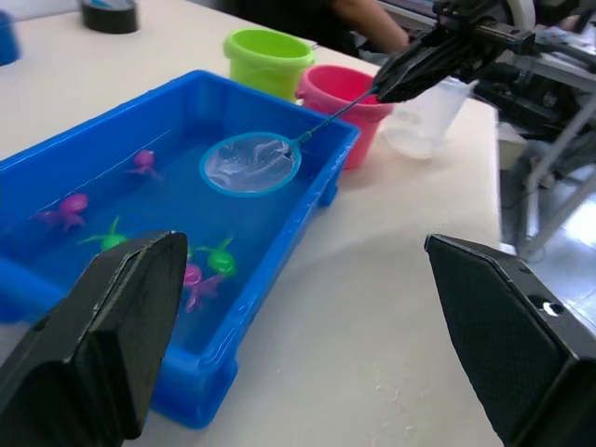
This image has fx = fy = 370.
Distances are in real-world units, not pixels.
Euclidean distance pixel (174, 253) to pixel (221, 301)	6.3 inches.
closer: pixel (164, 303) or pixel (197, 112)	Pixel (164, 303).
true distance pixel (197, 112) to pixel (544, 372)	15.1 inches.
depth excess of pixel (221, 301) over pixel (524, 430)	7.1 inches.
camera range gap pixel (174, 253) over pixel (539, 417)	1.2 inches.
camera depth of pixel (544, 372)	2.4 inches.
